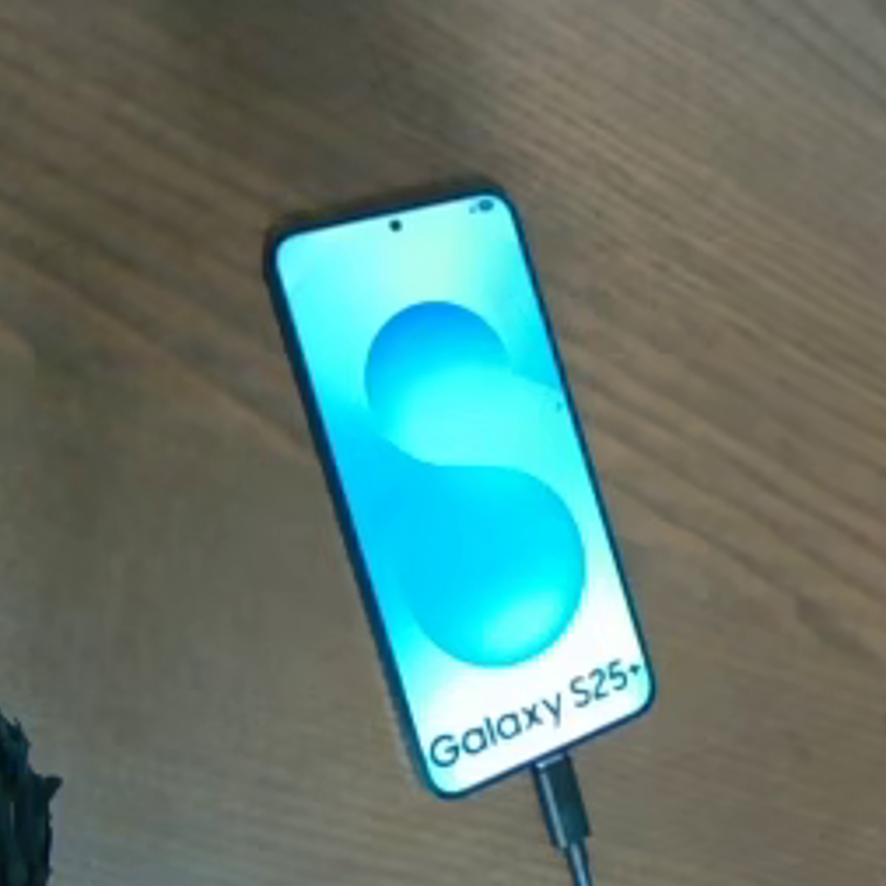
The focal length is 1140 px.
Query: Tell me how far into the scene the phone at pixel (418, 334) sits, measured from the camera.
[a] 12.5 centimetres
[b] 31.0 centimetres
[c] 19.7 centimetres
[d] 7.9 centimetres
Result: b
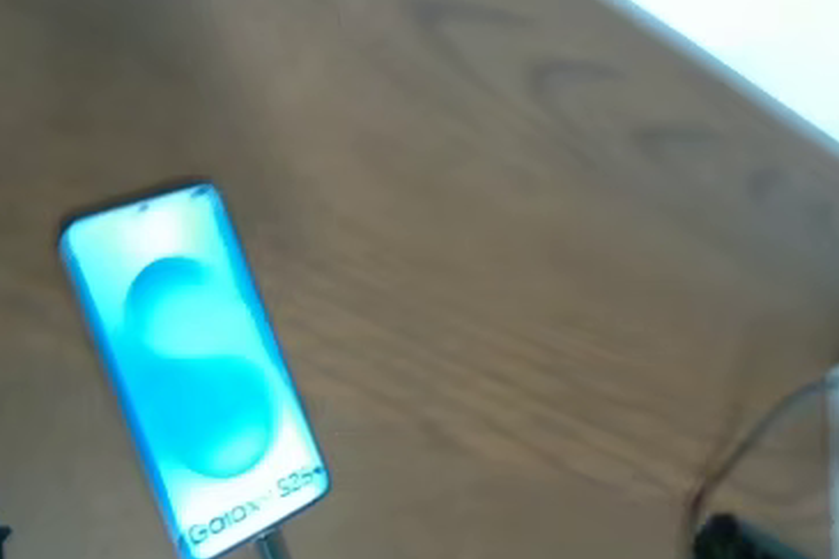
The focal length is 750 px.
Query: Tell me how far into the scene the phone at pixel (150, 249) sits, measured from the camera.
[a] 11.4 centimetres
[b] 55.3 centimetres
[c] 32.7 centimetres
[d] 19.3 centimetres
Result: c
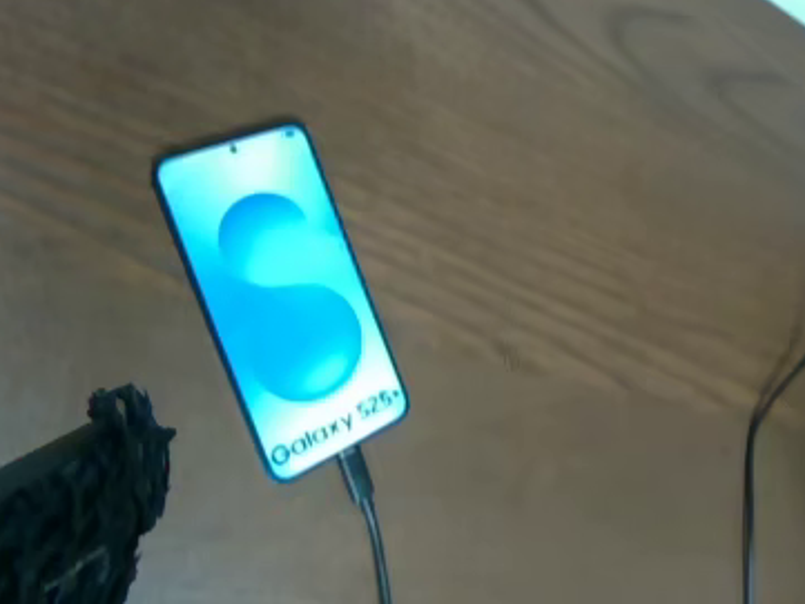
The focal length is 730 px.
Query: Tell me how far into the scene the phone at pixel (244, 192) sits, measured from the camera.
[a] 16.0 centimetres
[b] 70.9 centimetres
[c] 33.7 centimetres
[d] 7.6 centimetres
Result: c
